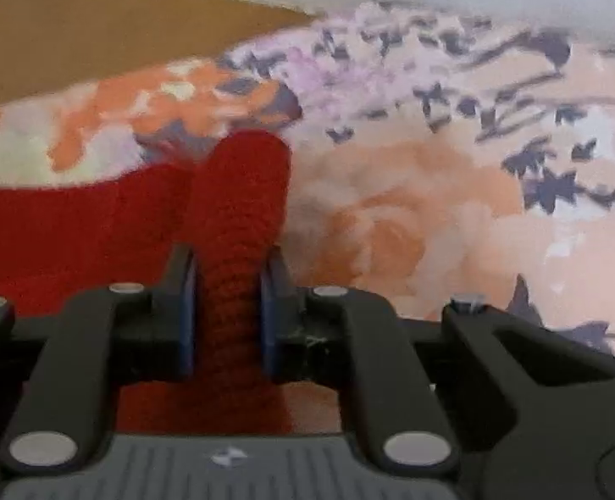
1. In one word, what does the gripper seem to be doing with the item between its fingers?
Gripping
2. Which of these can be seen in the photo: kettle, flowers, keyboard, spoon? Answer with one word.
Flowers
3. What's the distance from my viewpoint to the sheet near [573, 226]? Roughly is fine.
7 in
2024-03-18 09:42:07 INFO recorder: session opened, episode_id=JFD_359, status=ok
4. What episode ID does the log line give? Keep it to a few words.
JFD_359
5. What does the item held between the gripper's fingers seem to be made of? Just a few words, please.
Ribbed knit fabric
